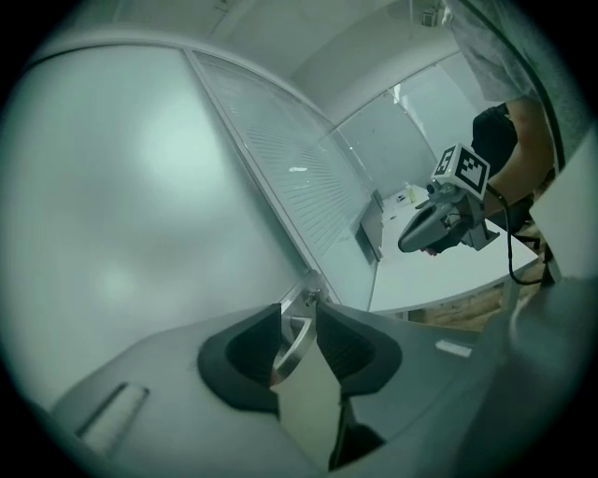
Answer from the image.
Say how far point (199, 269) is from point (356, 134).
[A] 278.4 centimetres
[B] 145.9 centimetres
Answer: A
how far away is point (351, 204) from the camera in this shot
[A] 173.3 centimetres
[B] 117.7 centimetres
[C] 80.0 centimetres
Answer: C
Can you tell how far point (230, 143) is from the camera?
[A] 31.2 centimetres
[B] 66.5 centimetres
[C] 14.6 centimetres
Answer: A
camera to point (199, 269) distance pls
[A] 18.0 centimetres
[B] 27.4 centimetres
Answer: A
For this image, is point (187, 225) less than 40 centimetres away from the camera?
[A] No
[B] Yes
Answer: B
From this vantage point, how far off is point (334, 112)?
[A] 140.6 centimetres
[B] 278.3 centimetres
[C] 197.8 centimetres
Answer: C
